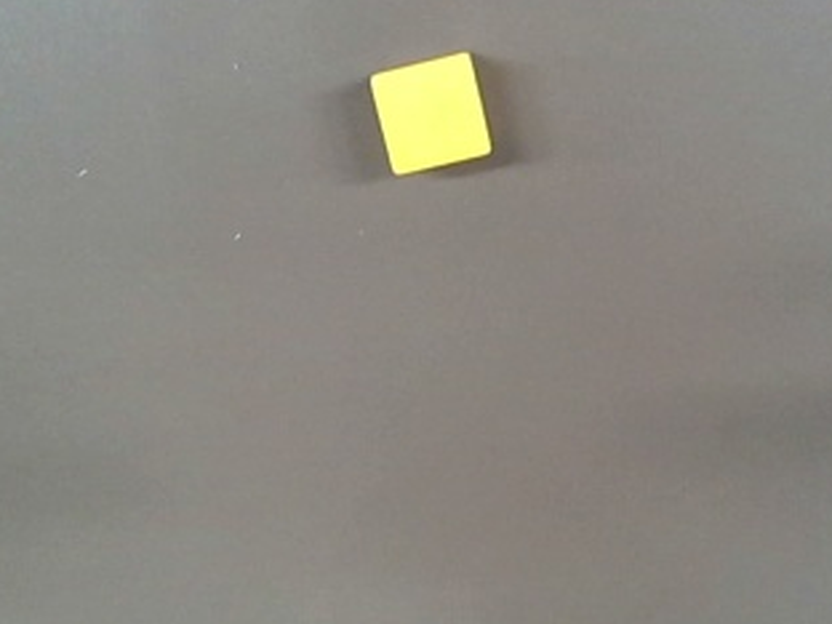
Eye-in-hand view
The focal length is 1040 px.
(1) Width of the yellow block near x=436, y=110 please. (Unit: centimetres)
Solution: Around 5.2 centimetres, I'd say.
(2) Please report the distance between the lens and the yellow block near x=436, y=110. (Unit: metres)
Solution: I'd estimate 0.499 metres.
